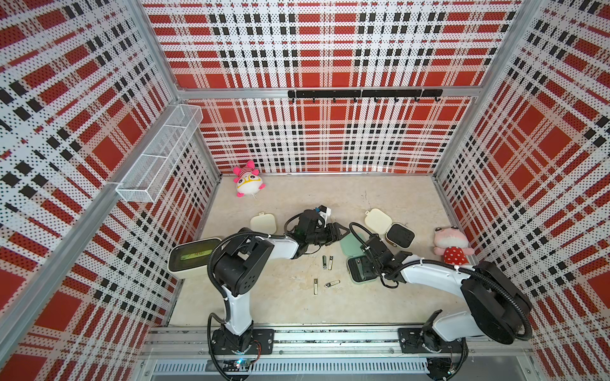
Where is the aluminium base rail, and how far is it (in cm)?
(317, 352), 74.2 cm
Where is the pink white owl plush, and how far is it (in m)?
(248, 180), 1.104 m
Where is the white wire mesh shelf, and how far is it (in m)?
(145, 181), 0.698 m
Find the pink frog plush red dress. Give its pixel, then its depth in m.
(451, 243), 0.919 m
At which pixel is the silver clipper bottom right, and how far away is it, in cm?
(331, 284), 86.5 cm
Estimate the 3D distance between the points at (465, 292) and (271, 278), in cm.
65.2
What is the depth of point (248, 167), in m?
1.19
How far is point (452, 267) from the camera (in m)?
0.52
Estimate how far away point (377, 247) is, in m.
0.71
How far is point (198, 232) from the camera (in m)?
1.07
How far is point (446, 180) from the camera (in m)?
1.21
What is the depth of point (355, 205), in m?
1.12
